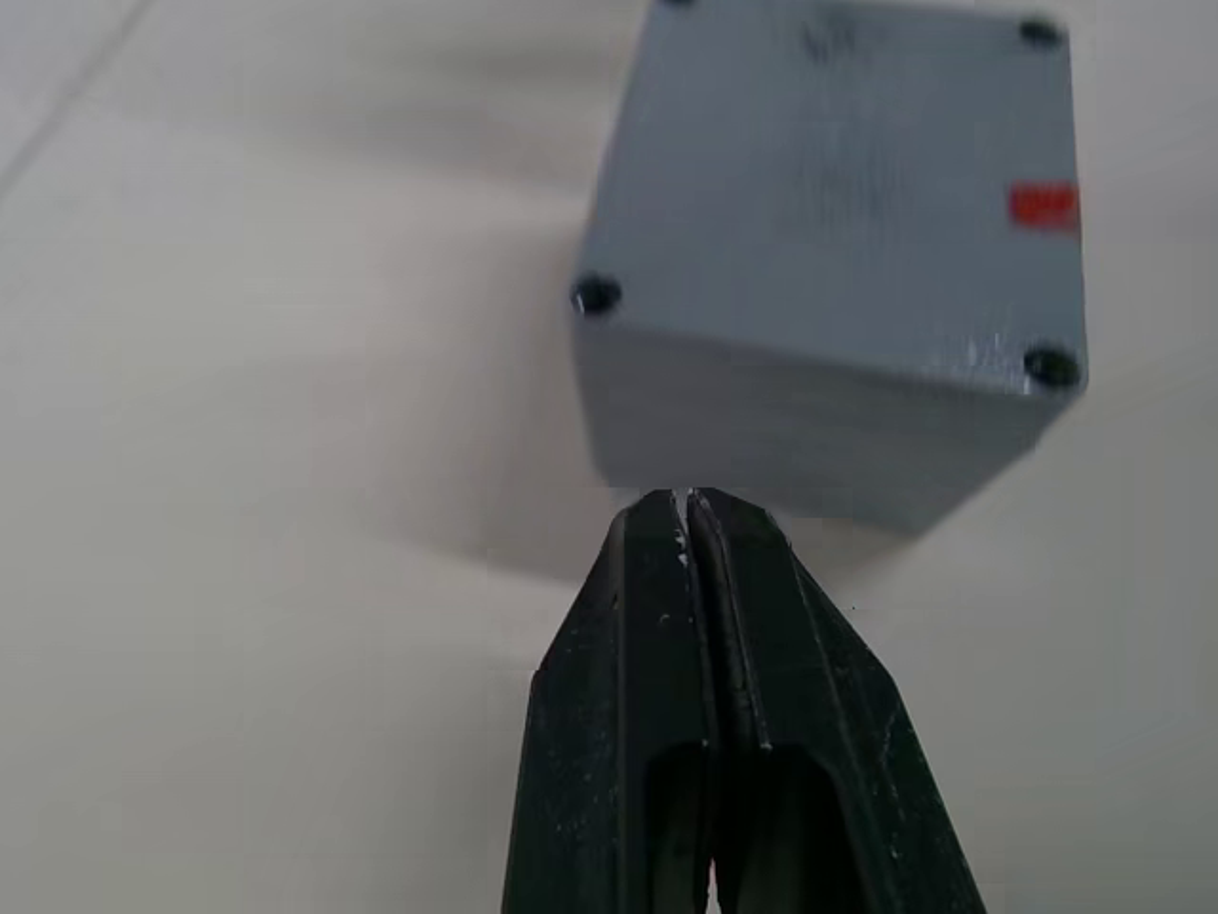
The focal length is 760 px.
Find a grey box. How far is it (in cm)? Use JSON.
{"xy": [826, 296], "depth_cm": 11.0}
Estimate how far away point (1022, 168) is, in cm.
12.0
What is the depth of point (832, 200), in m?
0.118
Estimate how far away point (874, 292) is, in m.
0.110
